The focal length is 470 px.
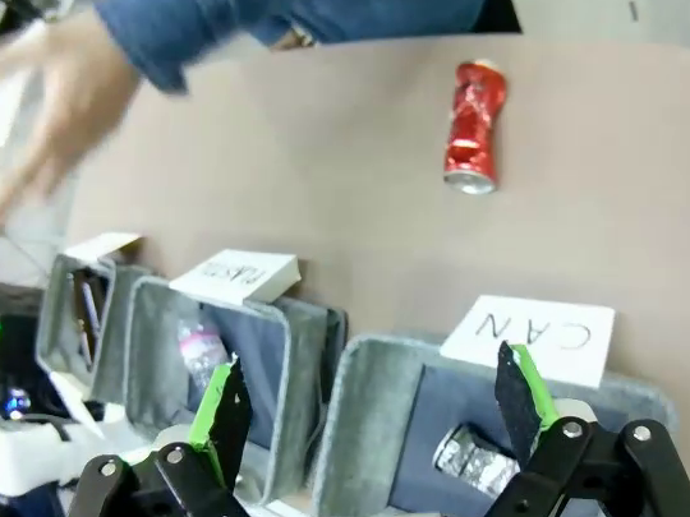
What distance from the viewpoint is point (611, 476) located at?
8.6 centimetres

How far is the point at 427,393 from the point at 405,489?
10.0cm

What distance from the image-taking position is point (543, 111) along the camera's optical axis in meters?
0.40

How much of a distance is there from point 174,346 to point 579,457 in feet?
1.93

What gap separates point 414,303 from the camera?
457mm

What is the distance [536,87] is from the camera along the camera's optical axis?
40.9 cm

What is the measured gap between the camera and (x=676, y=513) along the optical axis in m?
0.06

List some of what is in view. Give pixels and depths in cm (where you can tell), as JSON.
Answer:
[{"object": "basket", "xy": [366, 418]}, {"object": "black-and-silver can", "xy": [474, 458], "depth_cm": 36.7}, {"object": "red can", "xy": [470, 127], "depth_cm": 41.4}]

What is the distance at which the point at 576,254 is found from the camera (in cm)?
37.1

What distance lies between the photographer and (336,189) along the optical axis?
1.786 ft

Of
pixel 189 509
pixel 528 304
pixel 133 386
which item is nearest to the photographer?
pixel 189 509

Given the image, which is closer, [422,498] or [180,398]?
[422,498]

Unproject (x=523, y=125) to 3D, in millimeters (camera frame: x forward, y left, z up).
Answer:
(415, -172, 128)

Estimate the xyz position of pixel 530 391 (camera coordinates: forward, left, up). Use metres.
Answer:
(0.112, -0.049, -0.035)

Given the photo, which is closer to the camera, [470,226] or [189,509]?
[189,509]

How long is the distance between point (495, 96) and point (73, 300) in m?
0.71

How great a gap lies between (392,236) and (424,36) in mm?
256

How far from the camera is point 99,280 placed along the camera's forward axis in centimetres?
68.7
